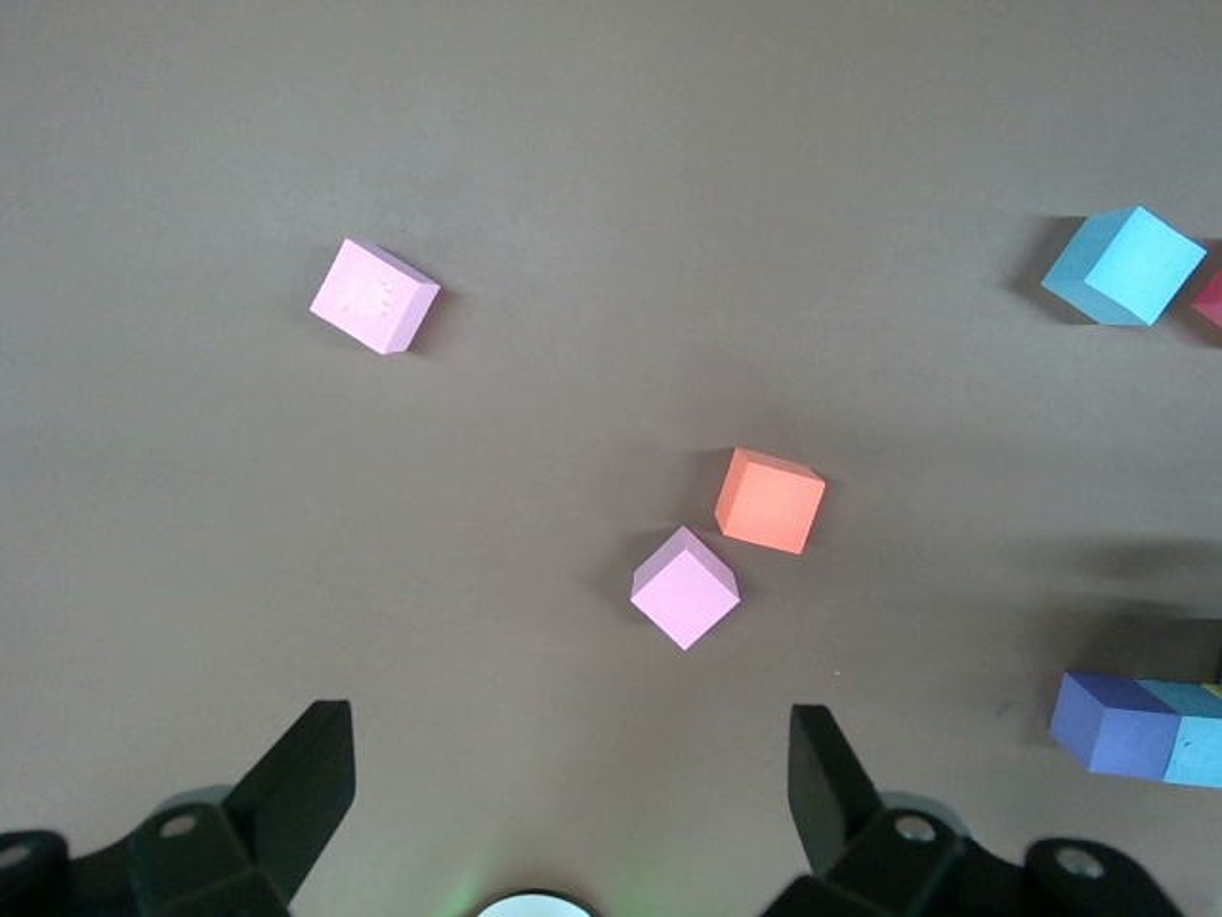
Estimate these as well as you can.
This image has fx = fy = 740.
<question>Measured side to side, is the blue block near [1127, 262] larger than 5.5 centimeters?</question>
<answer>Yes</answer>
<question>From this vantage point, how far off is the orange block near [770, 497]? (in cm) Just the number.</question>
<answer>55.6</answer>
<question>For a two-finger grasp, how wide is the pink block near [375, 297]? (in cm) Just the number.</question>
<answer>7.2</answer>
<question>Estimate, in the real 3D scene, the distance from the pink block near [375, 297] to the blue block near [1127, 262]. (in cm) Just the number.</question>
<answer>53.5</answer>
